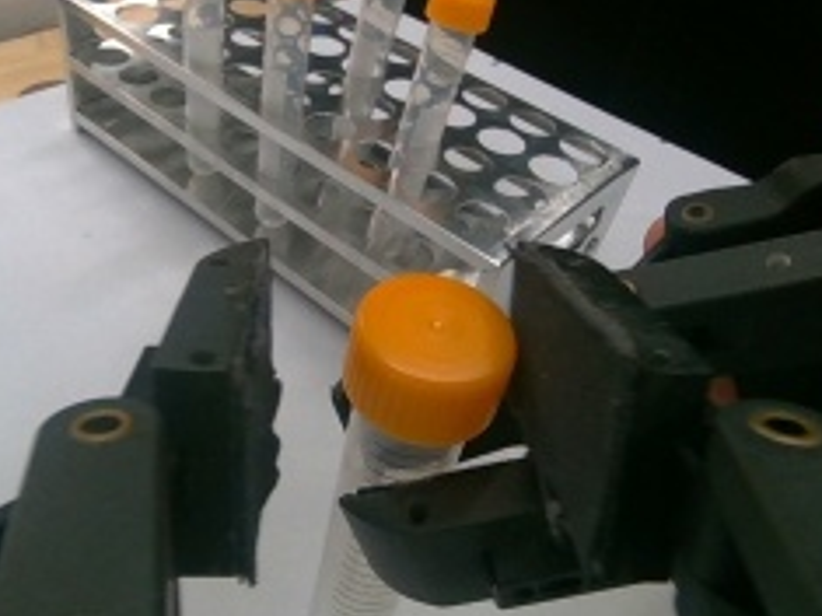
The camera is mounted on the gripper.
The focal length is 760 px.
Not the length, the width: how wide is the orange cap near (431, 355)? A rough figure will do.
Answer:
0.02 meters.
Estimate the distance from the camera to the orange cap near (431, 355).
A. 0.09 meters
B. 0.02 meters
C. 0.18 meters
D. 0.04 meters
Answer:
A
